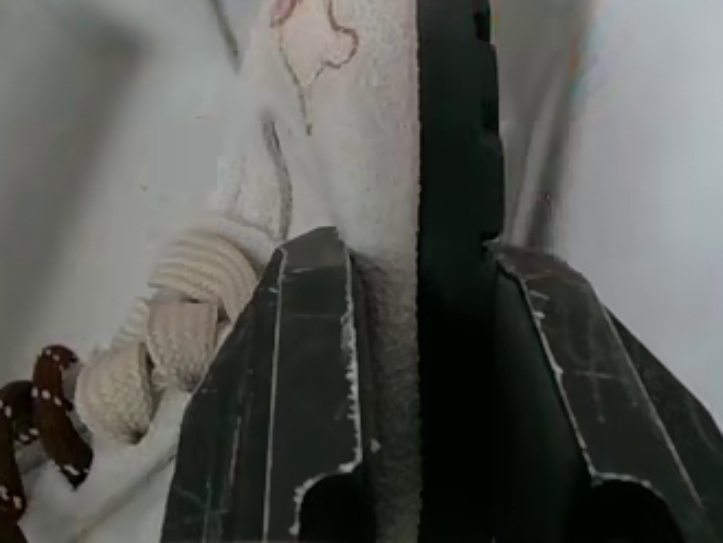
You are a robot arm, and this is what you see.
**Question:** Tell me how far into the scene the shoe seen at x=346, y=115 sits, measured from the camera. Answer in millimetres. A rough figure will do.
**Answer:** 98 millimeters

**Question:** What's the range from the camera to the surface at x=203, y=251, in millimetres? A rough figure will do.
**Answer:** 118 millimeters

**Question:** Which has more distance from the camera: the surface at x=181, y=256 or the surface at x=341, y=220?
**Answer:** the surface at x=181, y=256

